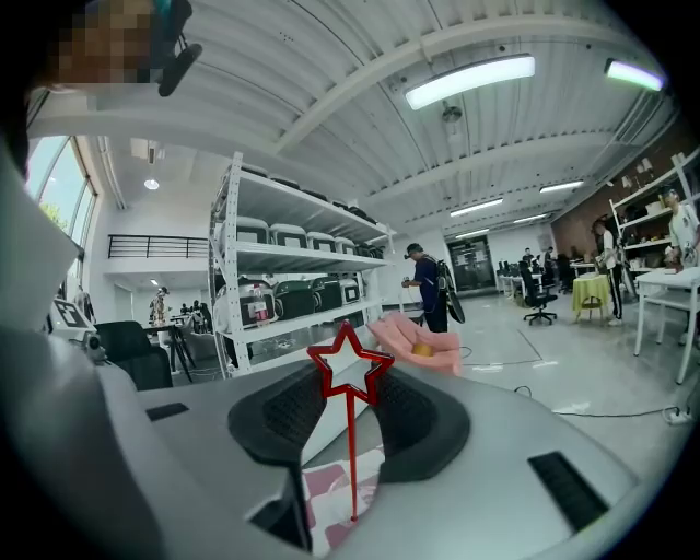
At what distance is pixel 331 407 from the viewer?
119.5 cm

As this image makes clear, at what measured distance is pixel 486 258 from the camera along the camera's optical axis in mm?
4457

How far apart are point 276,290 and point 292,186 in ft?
2.618

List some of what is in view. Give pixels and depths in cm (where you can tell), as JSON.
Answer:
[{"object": "person", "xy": [426, 286], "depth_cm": 205.7}, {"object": "star stick", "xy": [351, 448]}]

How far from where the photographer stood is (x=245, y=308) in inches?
30.73

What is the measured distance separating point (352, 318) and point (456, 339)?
2.514m

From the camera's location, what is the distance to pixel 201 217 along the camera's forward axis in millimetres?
4709

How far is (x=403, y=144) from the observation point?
70.78 inches

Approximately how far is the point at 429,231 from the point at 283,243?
17.853 ft

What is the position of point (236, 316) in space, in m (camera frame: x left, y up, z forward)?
(0.499, -0.169, 0.637)

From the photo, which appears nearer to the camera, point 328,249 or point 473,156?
point 328,249

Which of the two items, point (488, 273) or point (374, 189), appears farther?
point (488, 273)

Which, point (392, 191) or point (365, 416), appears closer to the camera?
point (365, 416)

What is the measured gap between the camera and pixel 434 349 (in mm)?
1387

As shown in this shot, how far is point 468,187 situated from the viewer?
2.753 meters

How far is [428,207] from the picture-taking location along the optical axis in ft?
12.393

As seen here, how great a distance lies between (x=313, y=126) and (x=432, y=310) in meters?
2.494

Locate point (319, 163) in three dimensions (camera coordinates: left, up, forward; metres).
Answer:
(0.422, 1.622, 2.033)
